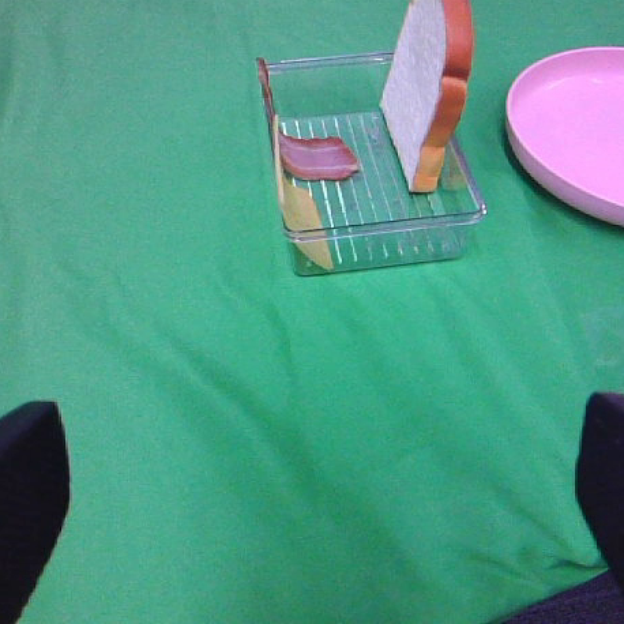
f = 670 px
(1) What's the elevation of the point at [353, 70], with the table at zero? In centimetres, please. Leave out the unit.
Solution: 3.7
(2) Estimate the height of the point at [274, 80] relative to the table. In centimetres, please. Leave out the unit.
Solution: 3.5
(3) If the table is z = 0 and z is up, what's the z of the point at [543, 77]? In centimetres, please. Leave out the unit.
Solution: 2.2
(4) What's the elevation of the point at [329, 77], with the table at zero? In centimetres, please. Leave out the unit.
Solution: 3.3
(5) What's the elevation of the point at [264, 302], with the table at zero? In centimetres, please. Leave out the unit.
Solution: 0.0
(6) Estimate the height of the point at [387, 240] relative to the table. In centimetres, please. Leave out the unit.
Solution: 2.9
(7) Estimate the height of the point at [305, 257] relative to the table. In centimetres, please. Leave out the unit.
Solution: 2.0
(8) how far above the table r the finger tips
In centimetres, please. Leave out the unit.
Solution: 24.7
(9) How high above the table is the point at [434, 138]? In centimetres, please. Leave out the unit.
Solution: 5.5
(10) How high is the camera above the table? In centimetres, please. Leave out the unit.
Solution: 36.0
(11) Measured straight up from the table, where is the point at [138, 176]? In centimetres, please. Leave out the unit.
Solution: 0.0
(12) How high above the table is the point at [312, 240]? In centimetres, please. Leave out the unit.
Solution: 4.1
